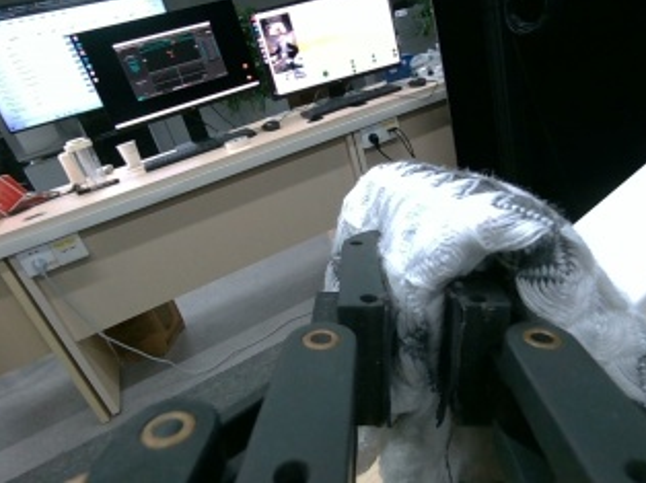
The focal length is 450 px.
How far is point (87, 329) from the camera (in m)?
1.505
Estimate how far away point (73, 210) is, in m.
1.364
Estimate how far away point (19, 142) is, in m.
4.141
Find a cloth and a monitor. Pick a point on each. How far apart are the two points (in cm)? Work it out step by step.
Cloth: at (453, 225), depth ≈ 8.3 cm
Monitor: at (167, 62), depth ≈ 173.0 cm
Gap across the image ≈ 104.6 cm
Depth gap = 173.0 - 8.3 = 164.7 cm
Total distance = √(gap across the image² + depth gap²) = √(104.6² + 164.7²) = 195.1 cm
